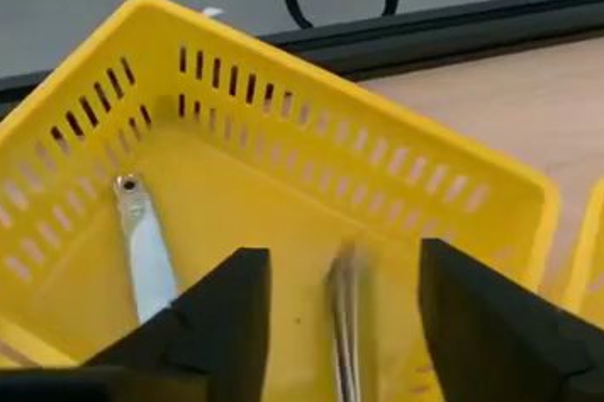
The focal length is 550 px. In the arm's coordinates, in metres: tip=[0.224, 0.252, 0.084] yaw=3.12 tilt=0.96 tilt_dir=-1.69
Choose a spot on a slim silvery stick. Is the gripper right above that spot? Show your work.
Slim silvery stick: at (345, 343)
Going straight down, the gripper lands at: (286, 368)
Gap right in the picture ≈ 0.019 m
Gap up in the picture ≈ 0.007 m
Picture right, in the arm's axes = (cos(yaw), sin(yaw)) = (cos(3.12), sin(3.12)) = (-1.000, 0.022)
Picture up, in the arm's axes = (-sin(yaw), cos(yaw)) = (-0.022, -1.000)
Move = gap right × picture right + gap up × picture up = 0.019 × (-1.000, 0.022) + 0.007 × (-0.022, -1.000) = (-0.019, -0.007) m
New position = tip + move = (0.224, 0.252) + (-0.019, -0.007) = (0.205, 0.245) m
Length of the move = √((-0.019)² + (-0.007)²) = 0.02025 m
Lined up (within 0.02 m)? 0.02025 ≥ 0.02, so no
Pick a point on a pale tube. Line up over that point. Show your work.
Pale tube: at (146, 258)
Going straight down, the gripper lands at: (286, 368)
Gap right in the picture ≈ -0.050 m
Gap up in the picture ≈ 0.032 m
Picture right, in the arm's axes = (cos(yaw), sin(yaw)) = (cos(3.12), sin(3.12)) = (-1.000, 0.022)
Picture up, in the arm's axes = (-sin(yaw), cos(yaw)) = (-0.022, -1.000)
Move = gap right × picture right + gap up × picture up = -0.050 × (-1.000, 0.022) + 0.032 × (-0.022, -1.000) = (0.049, -0.033) m
New position = tip + move = (0.224, 0.252) + (0.049, -0.033) = (0.273, 0.219) m
Length of the move = √(0.049² + (-0.033)²) = 0.059 m
Already lined up (within 0.02 m)? 0.059 ≥ 0.02, so no
